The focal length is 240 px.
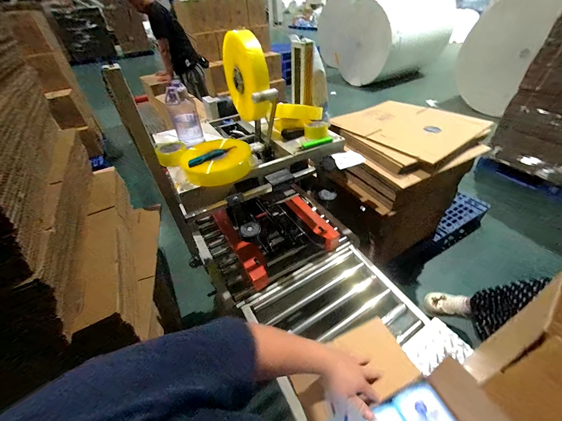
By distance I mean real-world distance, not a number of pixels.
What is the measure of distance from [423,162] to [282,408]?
3.263ft

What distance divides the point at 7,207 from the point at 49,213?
5.12 inches

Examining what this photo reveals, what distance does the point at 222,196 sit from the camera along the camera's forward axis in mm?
833

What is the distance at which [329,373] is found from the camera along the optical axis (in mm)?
415

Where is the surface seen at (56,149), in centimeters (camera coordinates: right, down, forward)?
(-51.1, -13.9, 54.0)

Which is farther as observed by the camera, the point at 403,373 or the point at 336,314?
the point at 336,314

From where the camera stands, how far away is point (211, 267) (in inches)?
43.74

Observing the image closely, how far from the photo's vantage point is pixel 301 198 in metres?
1.35

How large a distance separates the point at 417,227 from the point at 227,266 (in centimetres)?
113.7

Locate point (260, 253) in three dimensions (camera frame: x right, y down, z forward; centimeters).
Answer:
(-9.8, 20.3, 111.4)

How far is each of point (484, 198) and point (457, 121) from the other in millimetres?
1421

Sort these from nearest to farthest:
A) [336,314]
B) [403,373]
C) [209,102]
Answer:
[403,373] < [336,314] < [209,102]

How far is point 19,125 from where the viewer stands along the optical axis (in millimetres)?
399

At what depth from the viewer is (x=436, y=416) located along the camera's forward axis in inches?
17.49

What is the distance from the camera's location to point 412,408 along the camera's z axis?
460mm

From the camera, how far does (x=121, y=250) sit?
575mm

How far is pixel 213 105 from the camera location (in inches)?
45.31

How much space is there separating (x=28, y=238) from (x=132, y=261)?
319mm

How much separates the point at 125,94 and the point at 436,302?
1.62m

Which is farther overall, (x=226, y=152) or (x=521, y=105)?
(x=521, y=105)

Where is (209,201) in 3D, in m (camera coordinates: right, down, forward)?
(-0.243, -0.032, 0.812)

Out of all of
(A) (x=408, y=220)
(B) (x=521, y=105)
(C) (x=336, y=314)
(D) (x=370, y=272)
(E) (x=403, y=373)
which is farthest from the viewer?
(B) (x=521, y=105)

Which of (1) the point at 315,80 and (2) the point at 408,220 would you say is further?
(2) the point at 408,220
